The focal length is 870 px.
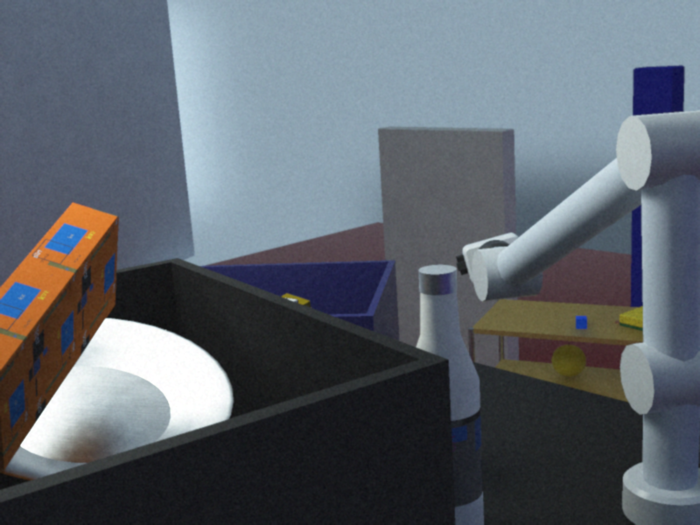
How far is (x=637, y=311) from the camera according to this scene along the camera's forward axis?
1.803 metres

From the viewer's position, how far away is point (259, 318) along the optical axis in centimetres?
69.3

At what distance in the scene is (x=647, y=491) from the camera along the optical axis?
28.28 inches

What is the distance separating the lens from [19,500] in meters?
0.386

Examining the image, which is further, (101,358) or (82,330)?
(101,358)

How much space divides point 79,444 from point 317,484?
0.233 meters

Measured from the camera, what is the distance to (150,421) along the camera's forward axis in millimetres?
667

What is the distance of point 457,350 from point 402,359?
159mm

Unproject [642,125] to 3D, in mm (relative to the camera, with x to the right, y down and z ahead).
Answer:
(221, -104, 659)

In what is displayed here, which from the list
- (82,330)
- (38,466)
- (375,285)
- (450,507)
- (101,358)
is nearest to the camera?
(450,507)

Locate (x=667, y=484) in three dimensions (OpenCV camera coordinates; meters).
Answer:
(0.261, 0.183, 0.717)

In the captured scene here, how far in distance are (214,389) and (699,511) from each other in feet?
1.322

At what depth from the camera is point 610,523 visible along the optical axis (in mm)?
739

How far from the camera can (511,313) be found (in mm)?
1929

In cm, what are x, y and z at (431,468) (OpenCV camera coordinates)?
(4.9, 12.4, 52.6)

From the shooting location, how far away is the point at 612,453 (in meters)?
0.863

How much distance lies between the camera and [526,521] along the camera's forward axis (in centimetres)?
75.0

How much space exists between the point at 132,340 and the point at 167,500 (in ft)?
1.092

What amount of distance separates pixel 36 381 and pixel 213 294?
21.1 cm

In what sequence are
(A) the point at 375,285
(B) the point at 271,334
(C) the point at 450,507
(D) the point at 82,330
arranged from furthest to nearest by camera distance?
(A) the point at 375,285 → (B) the point at 271,334 → (D) the point at 82,330 → (C) the point at 450,507

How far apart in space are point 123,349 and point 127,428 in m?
0.099

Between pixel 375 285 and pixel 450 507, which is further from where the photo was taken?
pixel 375 285
